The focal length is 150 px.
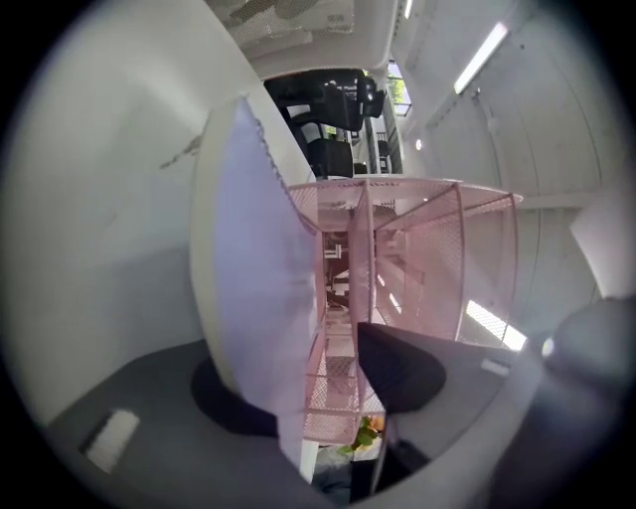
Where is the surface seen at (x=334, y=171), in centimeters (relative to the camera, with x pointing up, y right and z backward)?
(90.6, 16.2, -156.3)

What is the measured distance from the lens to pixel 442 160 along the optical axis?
216.9cm

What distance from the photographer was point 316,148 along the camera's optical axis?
1.475 meters

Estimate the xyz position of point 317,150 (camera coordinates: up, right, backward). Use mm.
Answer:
(1123, -27, -1475)

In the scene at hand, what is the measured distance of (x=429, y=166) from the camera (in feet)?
8.035

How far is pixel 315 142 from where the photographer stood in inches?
58.01

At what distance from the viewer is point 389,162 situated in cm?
216.4

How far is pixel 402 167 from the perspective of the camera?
202.8 cm

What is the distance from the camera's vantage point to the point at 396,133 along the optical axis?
198.7 cm

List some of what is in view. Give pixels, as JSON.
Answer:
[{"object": "notebook", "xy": [258, 298]}]

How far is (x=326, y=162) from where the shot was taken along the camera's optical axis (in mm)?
1491
